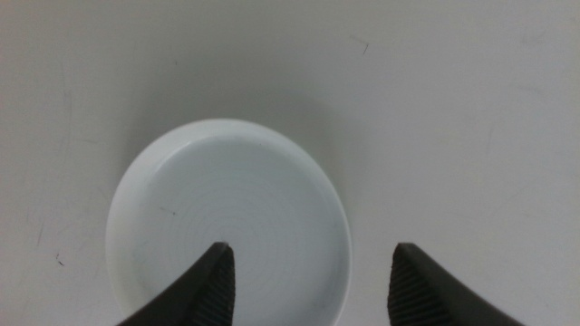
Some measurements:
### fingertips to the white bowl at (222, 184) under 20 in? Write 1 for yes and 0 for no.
1

